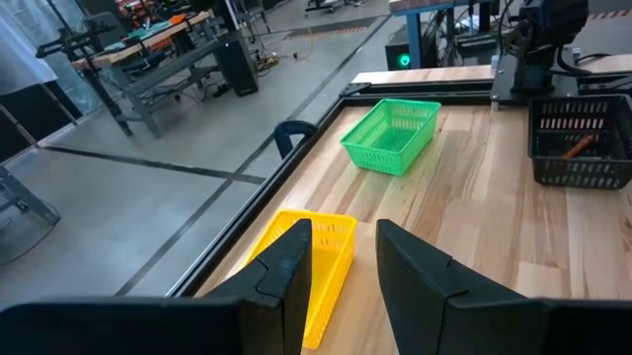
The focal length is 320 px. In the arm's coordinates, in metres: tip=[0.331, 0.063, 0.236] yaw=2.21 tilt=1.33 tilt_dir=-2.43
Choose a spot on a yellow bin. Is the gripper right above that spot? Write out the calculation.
Yellow bin: pixel (332, 226)
Spot straight below the gripper: below the picture
Error right in the picture ≈ -0.045 m
Error up in the picture ≈ 0.216 m
Picture right, in the arm's axes = (cos(yaw), sin(yaw)) = (cos(2.21), sin(2.21)) = (-0.597, 0.803)
Picture up, in the arm's axes = (-sin(yaw), cos(yaw)) = (-0.803, -0.597)
Move = error right × picture right + error up × picture up = -0.045 × (-0.597, 0.803) + 0.216 × (-0.803, -0.597) = (-0.147, -0.165) m
Goal = tip + move = (0.331, 0.063) + (-0.147, -0.165) = (0.184, -0.102) m
Length of the move = √((-0.147)² + (-0.165)²) = 0.221 m
Lined up (within 0.02 m)? 0.221 ≥ 0.02, so no
